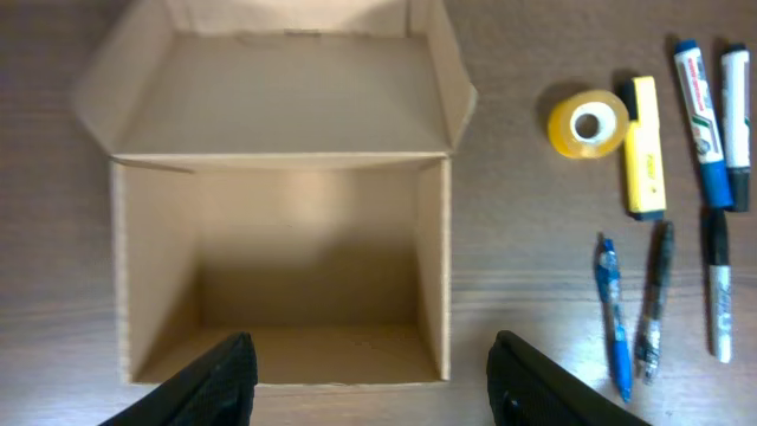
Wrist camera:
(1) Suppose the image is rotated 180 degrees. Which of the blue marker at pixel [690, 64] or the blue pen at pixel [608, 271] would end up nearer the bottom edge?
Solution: the blue marker
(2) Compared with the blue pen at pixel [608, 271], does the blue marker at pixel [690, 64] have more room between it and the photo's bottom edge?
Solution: yes
